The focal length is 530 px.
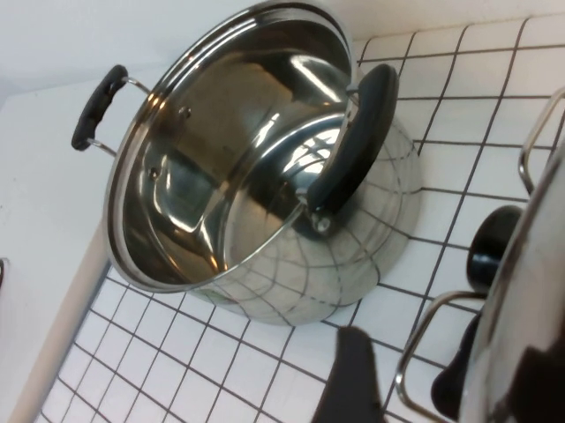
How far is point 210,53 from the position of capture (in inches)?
17.71

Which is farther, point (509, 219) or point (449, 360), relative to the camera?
point (449, 360)

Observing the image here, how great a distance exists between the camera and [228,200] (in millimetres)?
521

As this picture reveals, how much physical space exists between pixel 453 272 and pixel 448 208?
0.170 feet

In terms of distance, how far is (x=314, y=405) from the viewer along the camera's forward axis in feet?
1.268

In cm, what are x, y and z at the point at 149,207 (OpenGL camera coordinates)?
(-11.1, 1.6, -45.8)

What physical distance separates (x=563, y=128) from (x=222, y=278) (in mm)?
252

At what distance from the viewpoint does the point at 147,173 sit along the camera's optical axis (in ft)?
1.526

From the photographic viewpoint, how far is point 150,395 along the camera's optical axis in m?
0.497

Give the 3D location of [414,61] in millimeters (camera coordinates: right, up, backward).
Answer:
(122, 147, -475)

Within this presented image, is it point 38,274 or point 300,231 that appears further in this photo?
point 38,274

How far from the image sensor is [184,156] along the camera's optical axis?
487mm

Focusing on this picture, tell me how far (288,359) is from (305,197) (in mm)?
193

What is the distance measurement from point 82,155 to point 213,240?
1.373 ft

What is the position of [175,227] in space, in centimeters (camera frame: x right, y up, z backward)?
(-9.2, -0.2, -47.3)

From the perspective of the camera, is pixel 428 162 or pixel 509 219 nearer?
pixel 509 219

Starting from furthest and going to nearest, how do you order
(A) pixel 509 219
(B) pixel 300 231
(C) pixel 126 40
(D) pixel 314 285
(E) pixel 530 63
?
1. (C) pixel 126 40
2. (E) pixel 530 63
3. (D) pixel 314 285
4. (B) pixel 300 231
5. (A) pixel 509 219

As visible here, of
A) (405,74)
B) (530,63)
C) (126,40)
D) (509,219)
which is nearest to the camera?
(509,219)

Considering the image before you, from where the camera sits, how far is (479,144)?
398 millimetres

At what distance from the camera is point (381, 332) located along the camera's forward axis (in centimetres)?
37.9

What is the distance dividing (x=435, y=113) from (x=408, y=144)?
0.051 metres

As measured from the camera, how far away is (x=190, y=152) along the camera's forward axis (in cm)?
48.9

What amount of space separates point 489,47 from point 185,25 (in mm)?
355
